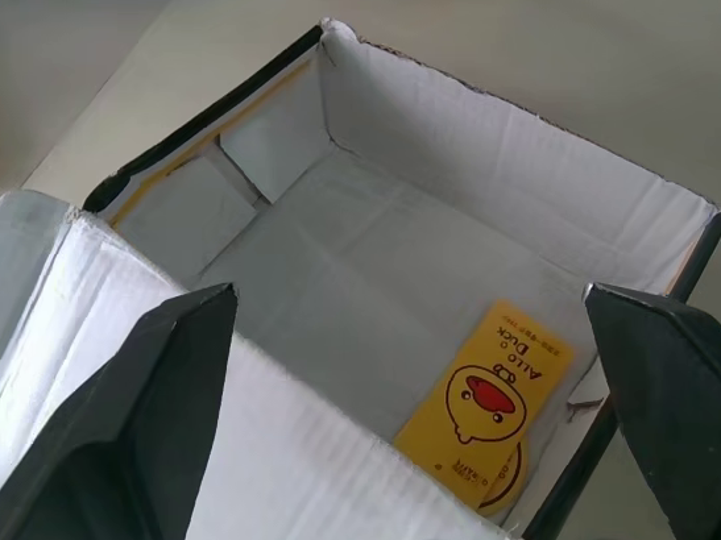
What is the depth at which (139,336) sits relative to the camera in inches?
2.93

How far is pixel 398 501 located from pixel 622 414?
5.9 cm

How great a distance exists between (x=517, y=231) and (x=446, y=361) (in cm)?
6.5

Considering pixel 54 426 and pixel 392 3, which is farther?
pixel 392 3

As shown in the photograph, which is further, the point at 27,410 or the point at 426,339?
the point at 426,339

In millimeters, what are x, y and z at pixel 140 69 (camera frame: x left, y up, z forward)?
(121, 111, 287)

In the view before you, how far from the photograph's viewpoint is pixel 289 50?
0.698ft

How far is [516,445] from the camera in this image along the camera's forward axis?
0.612ft

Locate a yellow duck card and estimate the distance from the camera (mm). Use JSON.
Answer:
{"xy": [487, 407], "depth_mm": 193}

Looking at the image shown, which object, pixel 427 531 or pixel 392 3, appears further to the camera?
pixel 392 3

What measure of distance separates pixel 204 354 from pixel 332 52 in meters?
0.169

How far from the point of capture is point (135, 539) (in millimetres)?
67

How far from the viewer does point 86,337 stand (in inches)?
6.03

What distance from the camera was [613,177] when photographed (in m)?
0.177

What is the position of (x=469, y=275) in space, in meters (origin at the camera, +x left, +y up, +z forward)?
(-0.046, -0.003, 0.218)

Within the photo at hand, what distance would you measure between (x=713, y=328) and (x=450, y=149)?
6.16 inches

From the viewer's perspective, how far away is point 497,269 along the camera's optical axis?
0.716 ft

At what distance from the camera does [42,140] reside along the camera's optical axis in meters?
0.265
